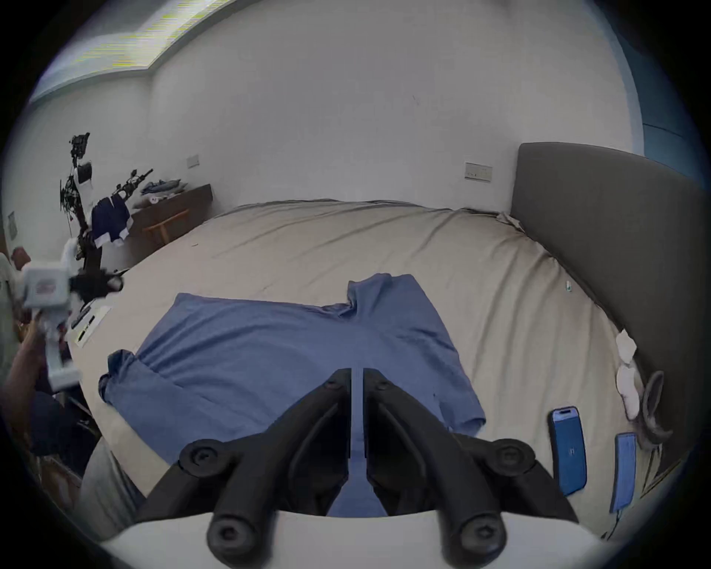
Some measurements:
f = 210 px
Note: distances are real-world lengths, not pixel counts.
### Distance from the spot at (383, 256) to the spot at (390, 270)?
Just about 3.3 inches.

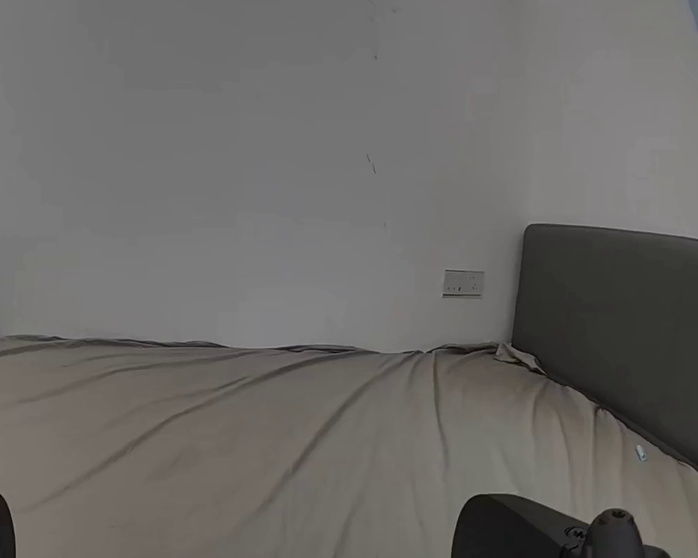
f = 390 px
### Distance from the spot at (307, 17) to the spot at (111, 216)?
Just about 38.1 inches.

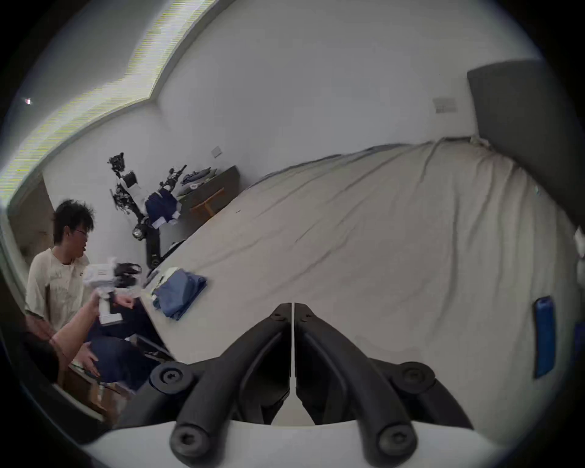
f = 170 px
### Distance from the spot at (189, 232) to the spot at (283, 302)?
Just about 78.6 inches.

